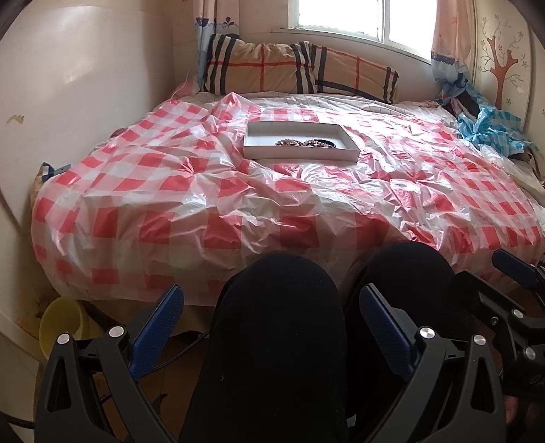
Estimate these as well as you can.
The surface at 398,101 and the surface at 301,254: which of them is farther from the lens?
surface at 398,101
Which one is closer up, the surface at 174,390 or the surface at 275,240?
surface at 275,240
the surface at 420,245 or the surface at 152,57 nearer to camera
surface at 420,245
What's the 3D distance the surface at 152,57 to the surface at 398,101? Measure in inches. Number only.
61.3
